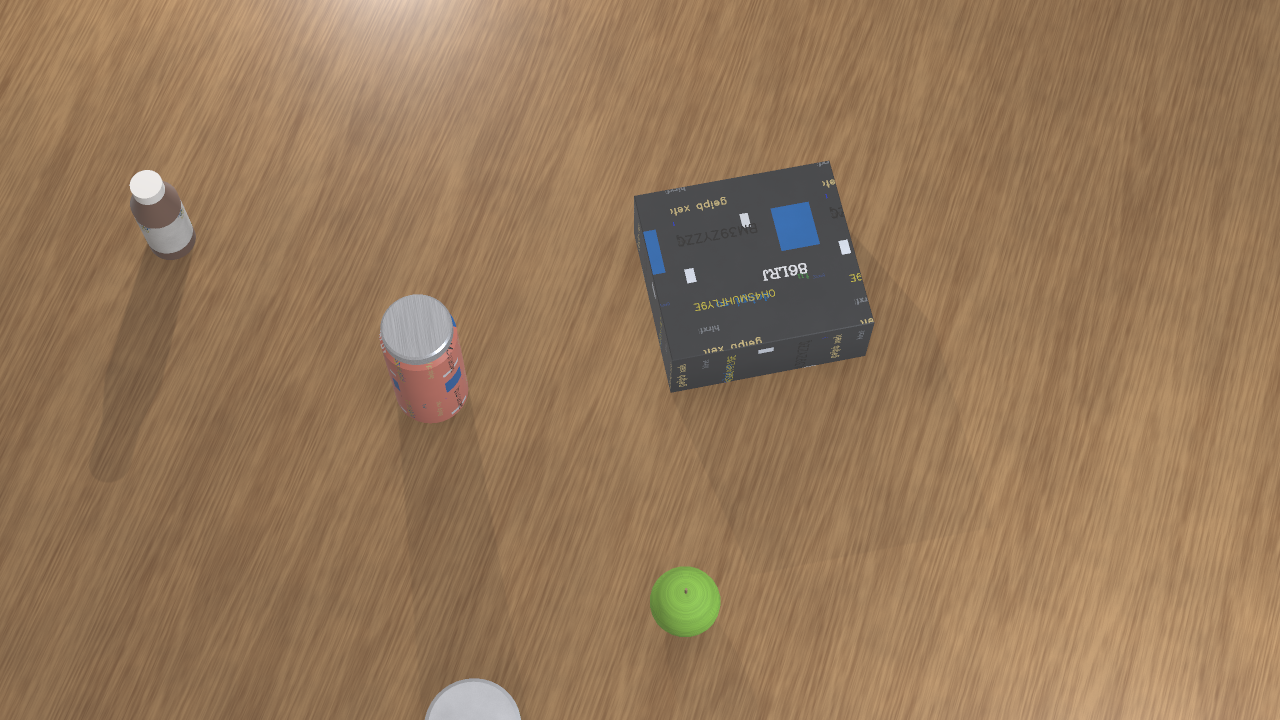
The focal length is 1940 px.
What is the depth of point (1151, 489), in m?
1.82
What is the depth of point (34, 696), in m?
1.74
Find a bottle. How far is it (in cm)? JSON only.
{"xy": [161, 216], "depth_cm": 183.1}
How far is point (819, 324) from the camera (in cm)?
179.5
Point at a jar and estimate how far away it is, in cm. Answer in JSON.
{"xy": [424, 358], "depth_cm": 170.2}
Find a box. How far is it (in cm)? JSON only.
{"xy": [751, 276], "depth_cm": 181.4}
